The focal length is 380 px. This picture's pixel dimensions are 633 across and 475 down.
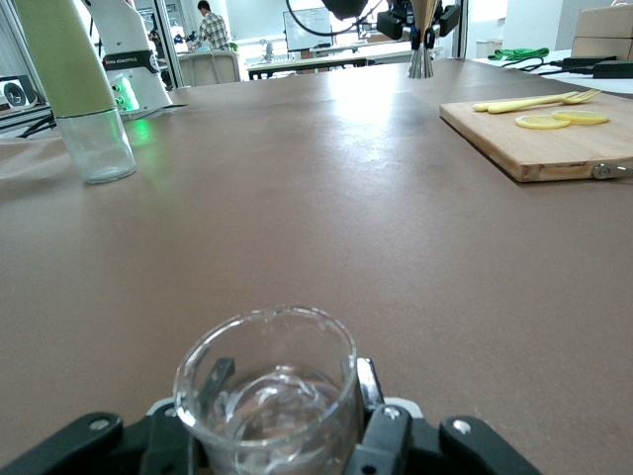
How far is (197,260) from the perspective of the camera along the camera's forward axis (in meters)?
0.274

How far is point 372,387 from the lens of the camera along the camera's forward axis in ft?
0.432

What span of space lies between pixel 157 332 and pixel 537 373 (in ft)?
0.608

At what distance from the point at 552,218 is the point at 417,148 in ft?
0.711

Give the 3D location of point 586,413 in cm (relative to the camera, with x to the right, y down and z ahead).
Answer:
(9.8, 6.4, 13.9)

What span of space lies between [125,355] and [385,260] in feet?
0.519

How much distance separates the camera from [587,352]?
0.537 ft

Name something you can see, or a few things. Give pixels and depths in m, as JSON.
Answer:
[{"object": "cup", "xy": [265, 341], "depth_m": 0.146}]

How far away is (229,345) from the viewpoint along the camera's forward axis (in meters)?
0.143

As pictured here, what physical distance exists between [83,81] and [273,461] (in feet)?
1.587

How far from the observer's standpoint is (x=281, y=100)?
95.8 centimetres

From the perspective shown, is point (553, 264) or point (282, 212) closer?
point (553, 264)

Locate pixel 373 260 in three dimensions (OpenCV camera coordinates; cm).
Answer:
(3.5, 1.4, 24.9)

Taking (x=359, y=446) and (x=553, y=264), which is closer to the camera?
(x=359, y=446)

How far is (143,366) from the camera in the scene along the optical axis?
0.185 meters

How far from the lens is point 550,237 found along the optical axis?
0.824 feet

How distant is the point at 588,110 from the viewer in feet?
1.592

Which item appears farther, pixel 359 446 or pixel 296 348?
pixel 296 348
